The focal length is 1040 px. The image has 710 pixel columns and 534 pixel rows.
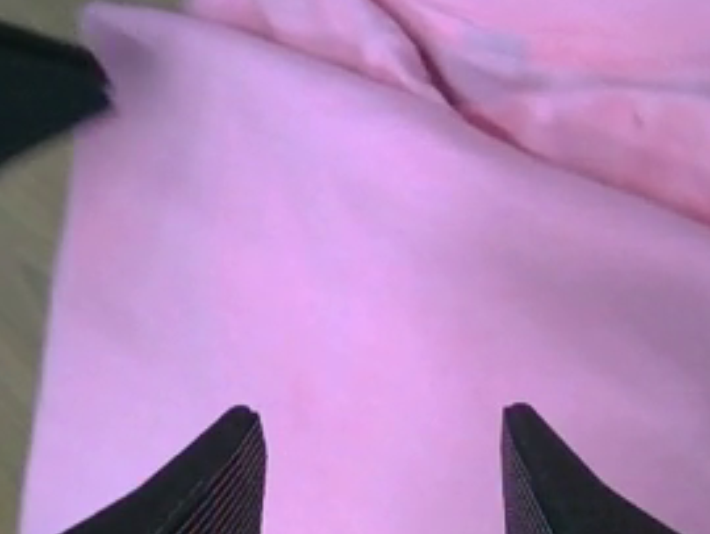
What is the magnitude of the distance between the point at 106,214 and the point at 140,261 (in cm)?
2.0

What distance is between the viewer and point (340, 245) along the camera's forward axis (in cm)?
25.1

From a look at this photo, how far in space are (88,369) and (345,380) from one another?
0.099m

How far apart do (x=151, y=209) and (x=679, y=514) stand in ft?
0.545

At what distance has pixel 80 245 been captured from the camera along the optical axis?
313 mm

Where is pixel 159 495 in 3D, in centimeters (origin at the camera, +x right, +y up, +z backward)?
(-2.1, -2.4, -11.0)

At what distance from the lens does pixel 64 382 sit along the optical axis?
321 mm

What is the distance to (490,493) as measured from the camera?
0.227 meters

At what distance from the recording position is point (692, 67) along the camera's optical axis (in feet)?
0.677

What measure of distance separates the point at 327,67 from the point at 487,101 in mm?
41

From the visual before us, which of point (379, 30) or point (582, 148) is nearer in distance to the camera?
point (582, 148)

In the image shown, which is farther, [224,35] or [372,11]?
[224,35]

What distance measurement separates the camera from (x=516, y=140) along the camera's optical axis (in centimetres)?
22.7

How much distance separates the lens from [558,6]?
0.739 ft

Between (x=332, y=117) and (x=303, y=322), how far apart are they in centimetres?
5.1

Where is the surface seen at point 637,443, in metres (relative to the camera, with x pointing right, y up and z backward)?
(0.056, -0.035, -0.202)

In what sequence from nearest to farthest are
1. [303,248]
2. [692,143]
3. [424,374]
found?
[692,143]
[424,374]
[303,248]

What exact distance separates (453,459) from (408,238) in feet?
0.167

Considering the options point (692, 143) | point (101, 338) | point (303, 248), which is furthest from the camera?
point (101, 338)

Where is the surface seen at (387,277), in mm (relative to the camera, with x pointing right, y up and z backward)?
(8, -3, -242)

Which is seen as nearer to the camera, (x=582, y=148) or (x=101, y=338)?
(x=582, y=148)

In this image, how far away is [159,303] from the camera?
11.55 inches

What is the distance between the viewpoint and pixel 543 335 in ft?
0.713
